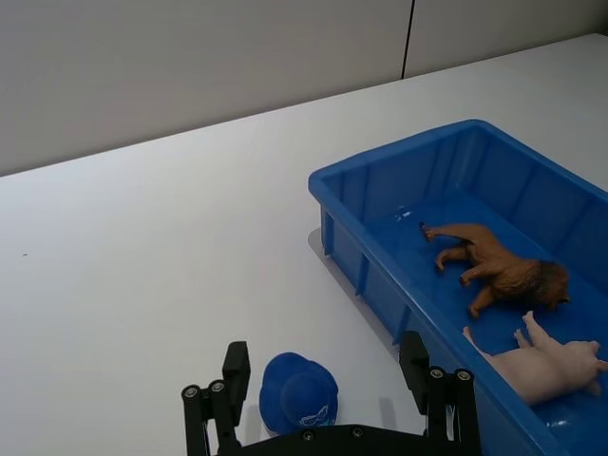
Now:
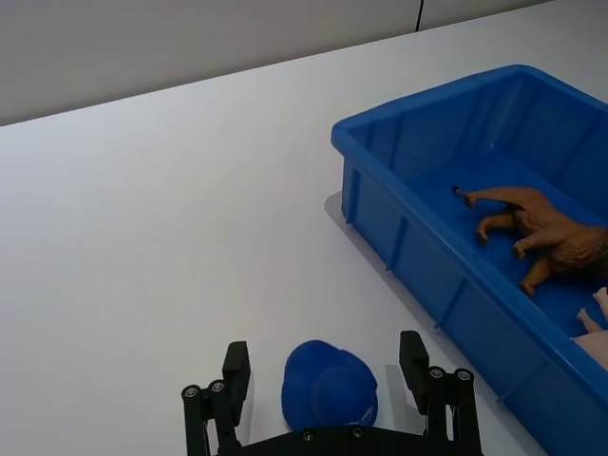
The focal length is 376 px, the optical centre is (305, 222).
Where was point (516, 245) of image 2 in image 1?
[462, 275]
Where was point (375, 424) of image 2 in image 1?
[338, 423]
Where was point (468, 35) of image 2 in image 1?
[447, 83]
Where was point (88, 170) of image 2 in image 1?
[107, 207]
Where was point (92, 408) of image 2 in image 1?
[108, 406]
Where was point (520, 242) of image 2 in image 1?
[466, 272]
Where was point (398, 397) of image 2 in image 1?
[358, 401]
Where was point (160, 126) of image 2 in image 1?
[169, 168]
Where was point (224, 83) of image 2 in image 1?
[226, 128]
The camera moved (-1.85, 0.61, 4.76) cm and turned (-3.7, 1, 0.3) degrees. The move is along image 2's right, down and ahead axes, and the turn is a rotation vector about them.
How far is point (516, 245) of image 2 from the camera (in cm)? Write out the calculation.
In image 1: (462, 275)
Lens distortion: small
Corrected for the turn = (462, 275) rotated by (3.7, -1, -0.3) degrees = (454, 249)
Parallax in x = 454 − 516 = -62 px
Pixels from centre = 454 − 305 = 149 px
Depth = (focal length × move right − pixels from centre × move ahead) / parallax = (376 × (-1.85) − 149 × 4.76) / (-62) = (-695.6 − 709.24) / (-62) = -1404.84 / (-62) = 22.7 cm
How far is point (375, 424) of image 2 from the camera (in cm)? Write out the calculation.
In image 1: (338, 423)
Lens distortion: small
Corrected for the turn = (338, 423) rotated by (3.7, -1, -0.3) degrees = (331, 392)
Parallax in x = 331 − 375 = -44 px
Pixels from centre = 331 − 305 = 26 px
Depth = (focal length × move right − pixels from centre × move ahead) / parallax = (376 × (-1.85) − 26 × 4.76) / (-44) = (-695.6 − 123.76) / (-44) = -819.36 / (-44) = 18.6 cm
